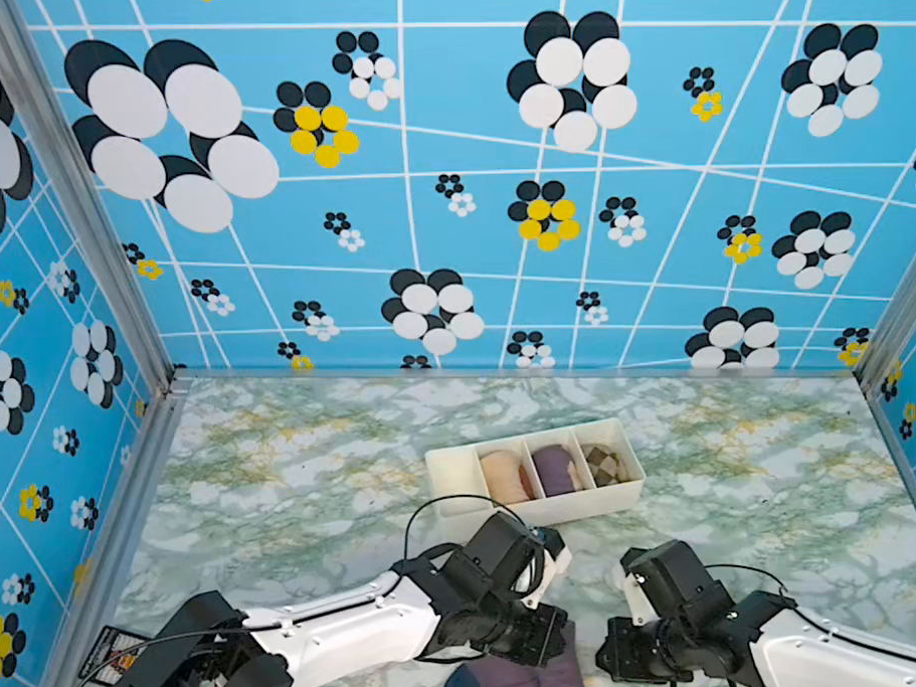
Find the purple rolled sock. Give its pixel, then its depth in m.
(552, 462), 1.050 m
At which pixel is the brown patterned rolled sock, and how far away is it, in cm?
(602, 461), 104.8 cm
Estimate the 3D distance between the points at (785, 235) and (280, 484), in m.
0.821
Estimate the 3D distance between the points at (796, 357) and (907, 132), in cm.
39.3
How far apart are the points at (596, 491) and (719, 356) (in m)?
0.408
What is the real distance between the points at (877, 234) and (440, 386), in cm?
68.1
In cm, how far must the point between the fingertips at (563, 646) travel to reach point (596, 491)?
23.2
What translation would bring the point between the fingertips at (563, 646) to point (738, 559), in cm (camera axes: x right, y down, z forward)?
25.6, -7.7, 14.6
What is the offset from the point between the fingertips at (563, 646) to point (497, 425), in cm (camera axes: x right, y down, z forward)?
-6.5, -26.1, 30.7
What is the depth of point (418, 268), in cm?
111.9
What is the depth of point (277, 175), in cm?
99.1
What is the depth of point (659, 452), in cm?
112.4
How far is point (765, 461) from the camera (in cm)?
111.7
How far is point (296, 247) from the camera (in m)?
1.093
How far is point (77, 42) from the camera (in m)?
0.861
